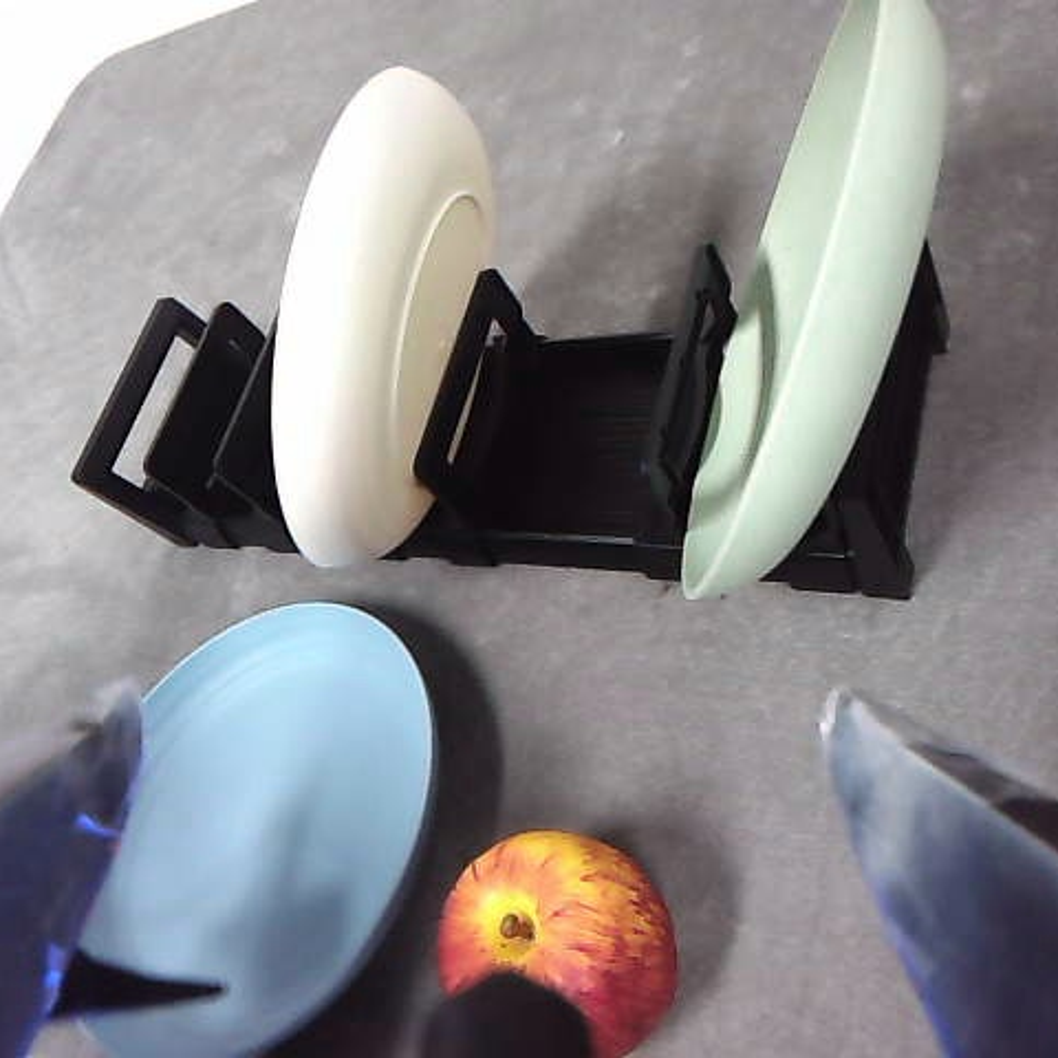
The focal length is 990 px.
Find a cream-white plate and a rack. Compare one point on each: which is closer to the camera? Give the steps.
Cream-white plate: at (375, 309), depth ~ 32.6 cm
Rack: at (574, 452), depth ~ 45.6 cm
Comparison: 32.6 < 45.6
Closer to the camera: cream-white plate
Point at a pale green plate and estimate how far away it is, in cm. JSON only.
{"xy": [827, 289], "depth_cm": 22.9}
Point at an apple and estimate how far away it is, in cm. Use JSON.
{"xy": [563, 913], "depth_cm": 29.8}
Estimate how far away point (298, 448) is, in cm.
32.8
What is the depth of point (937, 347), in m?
0.390
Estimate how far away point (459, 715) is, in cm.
42.9
